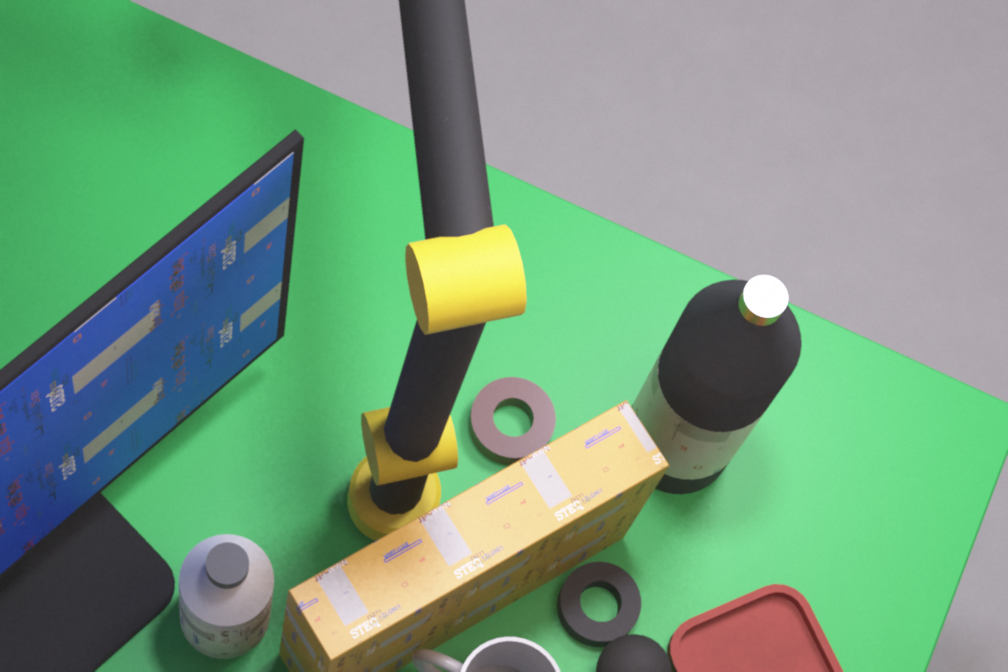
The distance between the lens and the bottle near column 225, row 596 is 1.61 m.
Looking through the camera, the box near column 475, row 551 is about 1.58 m away.
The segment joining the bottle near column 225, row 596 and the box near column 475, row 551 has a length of 0.18 m.
